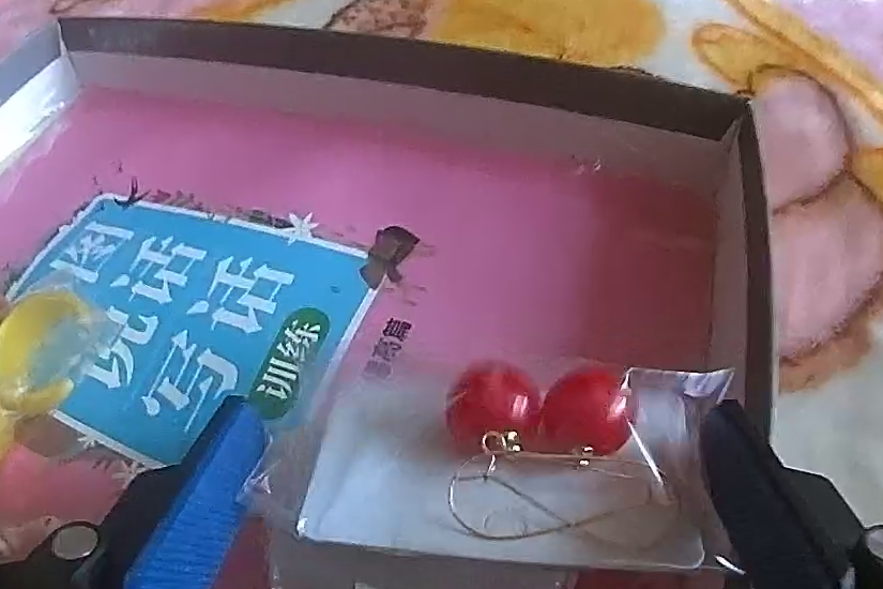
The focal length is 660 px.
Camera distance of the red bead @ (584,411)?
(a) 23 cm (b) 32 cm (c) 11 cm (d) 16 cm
(c)
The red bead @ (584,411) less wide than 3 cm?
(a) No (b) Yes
(b)
